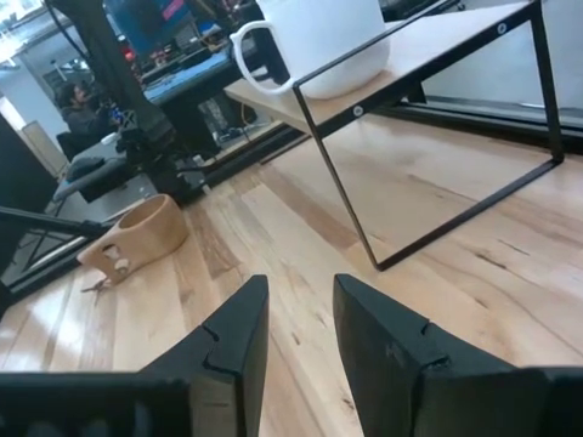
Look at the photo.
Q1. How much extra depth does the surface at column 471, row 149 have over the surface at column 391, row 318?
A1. Roughly 37.9 centimeters.

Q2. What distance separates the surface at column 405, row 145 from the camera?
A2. Roughly 53.6 centimeters.

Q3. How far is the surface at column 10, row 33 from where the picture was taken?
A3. Roughly 335.5 centimeters.

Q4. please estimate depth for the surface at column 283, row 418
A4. Roughly 27.2 centimeters.

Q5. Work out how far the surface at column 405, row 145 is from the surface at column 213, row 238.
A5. Roughly 28.9 centimeters.

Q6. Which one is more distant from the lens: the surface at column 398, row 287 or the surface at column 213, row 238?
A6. The surface at column 213, row 238.

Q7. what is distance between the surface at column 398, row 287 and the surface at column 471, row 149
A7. Roughly 21.6 centimeters.

